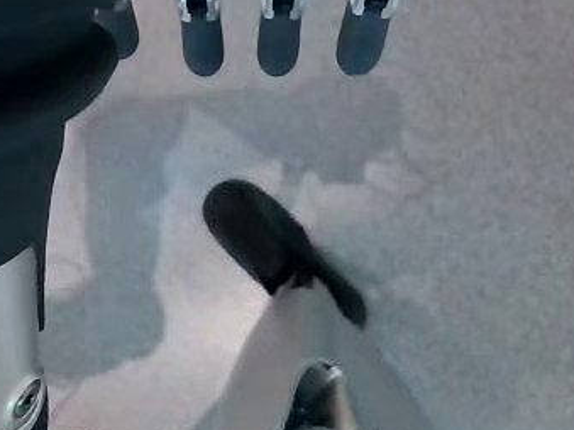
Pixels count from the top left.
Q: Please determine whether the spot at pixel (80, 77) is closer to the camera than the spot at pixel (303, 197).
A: Yes.
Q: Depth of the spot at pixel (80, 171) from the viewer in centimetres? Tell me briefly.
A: 54.6 centimeters.
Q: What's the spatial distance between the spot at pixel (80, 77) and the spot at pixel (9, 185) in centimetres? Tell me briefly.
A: Approximately 1.9 centimeters.
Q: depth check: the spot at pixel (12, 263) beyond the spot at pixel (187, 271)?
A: No.
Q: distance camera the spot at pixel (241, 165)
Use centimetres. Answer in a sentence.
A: I'd say 52.8 centimeters.
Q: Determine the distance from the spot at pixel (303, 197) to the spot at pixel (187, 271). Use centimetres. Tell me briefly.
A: approx 14.4 centimeters
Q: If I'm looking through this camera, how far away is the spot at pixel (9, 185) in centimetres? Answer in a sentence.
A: That's 7.4 centimeters.
